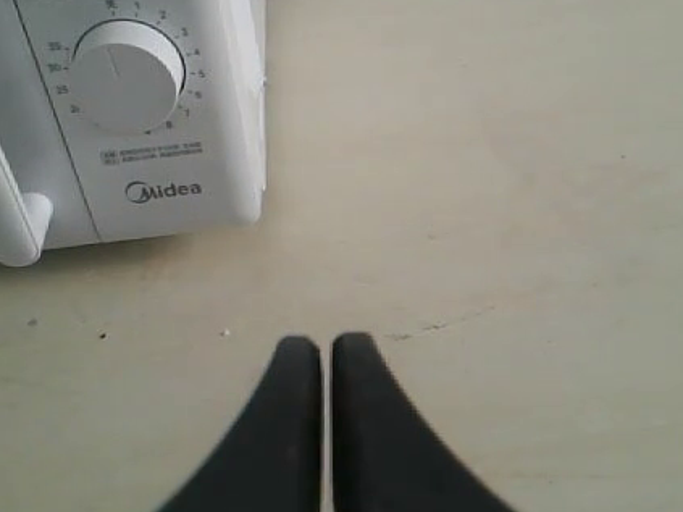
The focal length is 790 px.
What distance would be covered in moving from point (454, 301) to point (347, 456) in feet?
0.943

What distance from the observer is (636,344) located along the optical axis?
342mm

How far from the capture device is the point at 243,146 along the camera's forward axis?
1.213 ft

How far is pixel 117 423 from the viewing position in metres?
0.337

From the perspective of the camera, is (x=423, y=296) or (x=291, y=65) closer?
(x=423, y=296)

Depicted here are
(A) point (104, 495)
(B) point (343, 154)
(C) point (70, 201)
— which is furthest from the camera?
(B) point (343, 154)

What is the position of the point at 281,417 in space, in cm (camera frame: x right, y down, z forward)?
(-0.7, 1.8, 9.2)

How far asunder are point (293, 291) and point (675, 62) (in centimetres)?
30.4

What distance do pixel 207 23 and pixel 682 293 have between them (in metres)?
0.238

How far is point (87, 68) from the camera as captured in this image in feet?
1.030

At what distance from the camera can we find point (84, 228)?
388 millimetres

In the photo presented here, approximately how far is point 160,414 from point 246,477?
0.269m

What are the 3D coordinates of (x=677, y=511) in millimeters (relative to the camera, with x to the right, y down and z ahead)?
(115, 86, 287)

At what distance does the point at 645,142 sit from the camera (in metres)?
0.449

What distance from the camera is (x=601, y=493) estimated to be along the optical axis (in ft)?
0.965

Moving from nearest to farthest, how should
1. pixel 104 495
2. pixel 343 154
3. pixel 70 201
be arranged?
pixel 104 495, pixel 70 201, pixel 343 154

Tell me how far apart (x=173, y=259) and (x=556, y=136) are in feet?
0.750

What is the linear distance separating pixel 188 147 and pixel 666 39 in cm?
35.4

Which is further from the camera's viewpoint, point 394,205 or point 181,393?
point 394,205

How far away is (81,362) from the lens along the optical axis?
364 millimetres

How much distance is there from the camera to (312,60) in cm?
56.3

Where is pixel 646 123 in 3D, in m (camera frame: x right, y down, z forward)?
(0.177, -0.077, 0.462)
